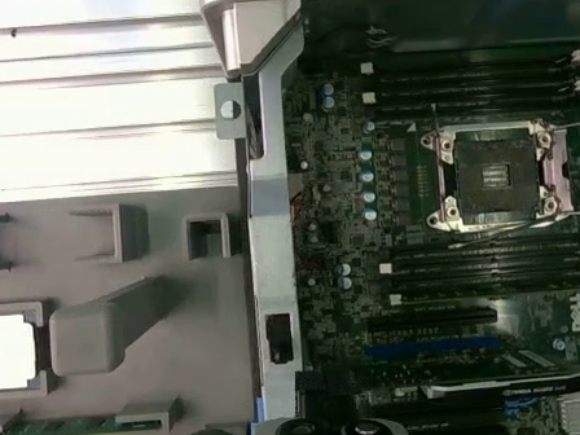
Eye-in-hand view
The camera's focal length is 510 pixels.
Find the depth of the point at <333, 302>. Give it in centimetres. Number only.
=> 35.8
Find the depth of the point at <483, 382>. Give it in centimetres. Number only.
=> 28.8
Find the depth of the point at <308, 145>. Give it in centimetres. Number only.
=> 35.8
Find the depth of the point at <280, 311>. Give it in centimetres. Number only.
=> 20.7
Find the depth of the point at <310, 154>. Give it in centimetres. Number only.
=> 35.8
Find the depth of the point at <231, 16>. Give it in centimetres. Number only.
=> 21.3
